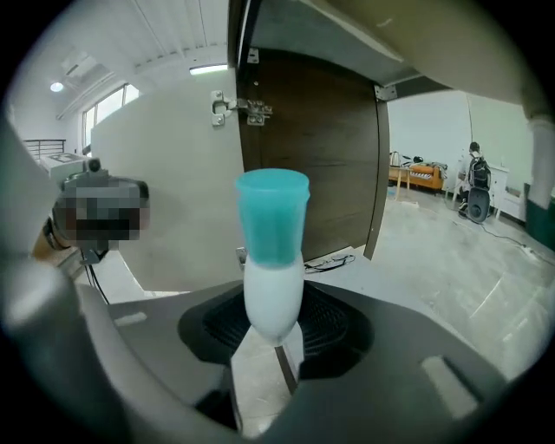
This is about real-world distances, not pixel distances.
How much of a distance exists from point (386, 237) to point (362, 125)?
2.976 ft

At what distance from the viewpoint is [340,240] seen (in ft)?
1.330

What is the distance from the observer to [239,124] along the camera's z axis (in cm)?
21.3

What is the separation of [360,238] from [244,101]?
52.8 cm

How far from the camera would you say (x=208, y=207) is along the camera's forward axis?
0.259 metres

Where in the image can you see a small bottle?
(272, 259)

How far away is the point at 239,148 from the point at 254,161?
0.126 feet

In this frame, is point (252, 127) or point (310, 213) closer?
point (252, 127)

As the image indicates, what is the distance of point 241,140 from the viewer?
0.226 m

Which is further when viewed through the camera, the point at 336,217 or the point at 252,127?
the point at 336,217

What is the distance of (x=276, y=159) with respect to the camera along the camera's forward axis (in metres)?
0.254

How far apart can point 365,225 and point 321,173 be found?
0.899 ft

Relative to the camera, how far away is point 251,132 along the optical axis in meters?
0.222

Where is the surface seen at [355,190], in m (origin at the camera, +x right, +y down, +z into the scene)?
(0.233, -0.079, 0.353)

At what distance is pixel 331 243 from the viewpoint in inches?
15.59

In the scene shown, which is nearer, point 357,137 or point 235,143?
point 235,143

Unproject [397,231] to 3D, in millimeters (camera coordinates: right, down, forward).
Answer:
(987, 124, 852)

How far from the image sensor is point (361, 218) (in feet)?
1.310
